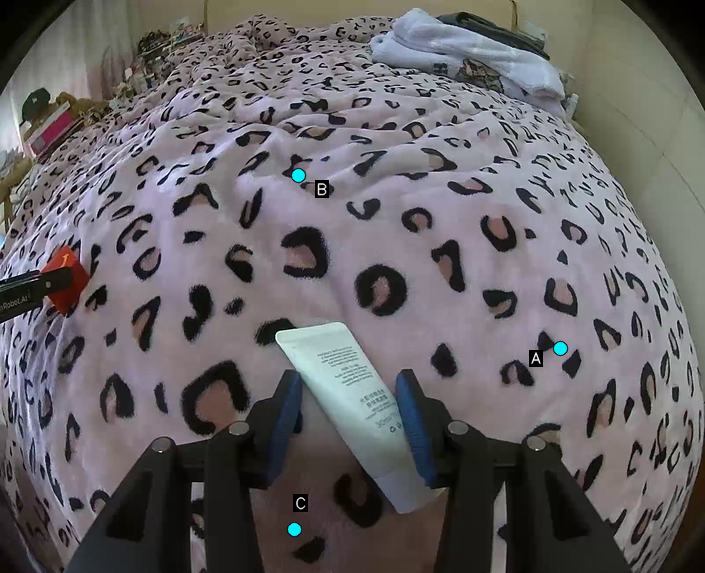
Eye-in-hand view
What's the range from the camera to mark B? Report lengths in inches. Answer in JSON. {"value_in": 7.7}
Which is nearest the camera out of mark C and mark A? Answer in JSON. {"value": "mark C"}
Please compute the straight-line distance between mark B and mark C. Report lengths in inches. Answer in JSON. {"value_in": 8.9}
